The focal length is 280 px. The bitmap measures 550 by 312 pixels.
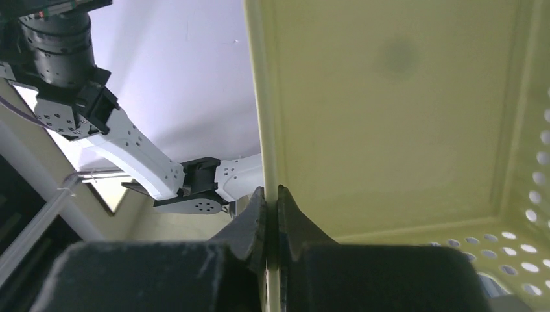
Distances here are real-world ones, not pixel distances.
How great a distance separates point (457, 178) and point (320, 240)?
0.668 ft

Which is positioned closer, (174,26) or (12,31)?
(12,31)

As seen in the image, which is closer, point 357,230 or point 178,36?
point 357,230

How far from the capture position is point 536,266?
0.644 ft

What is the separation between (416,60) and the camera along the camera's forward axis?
19.4cm

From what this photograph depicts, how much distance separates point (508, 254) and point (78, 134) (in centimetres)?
46.3

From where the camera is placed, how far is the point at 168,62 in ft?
2.242

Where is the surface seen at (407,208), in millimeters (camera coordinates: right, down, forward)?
(112, 45, 235)

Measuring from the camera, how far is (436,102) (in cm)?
20.6

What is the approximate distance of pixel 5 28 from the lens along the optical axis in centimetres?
26.6

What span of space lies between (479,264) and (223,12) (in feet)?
2.099

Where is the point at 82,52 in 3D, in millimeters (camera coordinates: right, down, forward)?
(-206, -109, 294)

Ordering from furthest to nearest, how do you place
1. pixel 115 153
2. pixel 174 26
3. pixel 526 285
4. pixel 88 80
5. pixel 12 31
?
pixel 174 26 > pixel 115 153 > pixel 88 80 > pixel 12 31 > pixel 526 285

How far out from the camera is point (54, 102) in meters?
0.307

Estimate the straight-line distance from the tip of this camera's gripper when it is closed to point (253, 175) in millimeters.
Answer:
338

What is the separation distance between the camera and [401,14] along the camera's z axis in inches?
7.18

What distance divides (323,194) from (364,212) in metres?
0.041

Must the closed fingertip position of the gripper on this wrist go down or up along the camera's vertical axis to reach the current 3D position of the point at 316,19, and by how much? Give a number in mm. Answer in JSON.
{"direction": "up", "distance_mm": 104}

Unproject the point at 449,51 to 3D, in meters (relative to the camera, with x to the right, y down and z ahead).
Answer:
(0.121, -0.072, 0.193)

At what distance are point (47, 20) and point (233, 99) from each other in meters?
0.504

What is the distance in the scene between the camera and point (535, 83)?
194 millimetres

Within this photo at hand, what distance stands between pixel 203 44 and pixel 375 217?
591 mm

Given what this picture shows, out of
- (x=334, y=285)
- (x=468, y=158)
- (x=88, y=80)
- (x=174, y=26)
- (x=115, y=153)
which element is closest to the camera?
(x=334, y=285)

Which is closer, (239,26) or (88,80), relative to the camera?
(88,80)

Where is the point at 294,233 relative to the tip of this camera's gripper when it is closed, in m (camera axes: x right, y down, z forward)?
(0.007, 0.005, -0.068)

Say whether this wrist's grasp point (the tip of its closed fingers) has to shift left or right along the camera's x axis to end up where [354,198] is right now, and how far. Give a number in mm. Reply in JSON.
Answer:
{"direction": "right", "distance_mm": 66}

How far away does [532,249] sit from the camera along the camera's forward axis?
0.681 ft
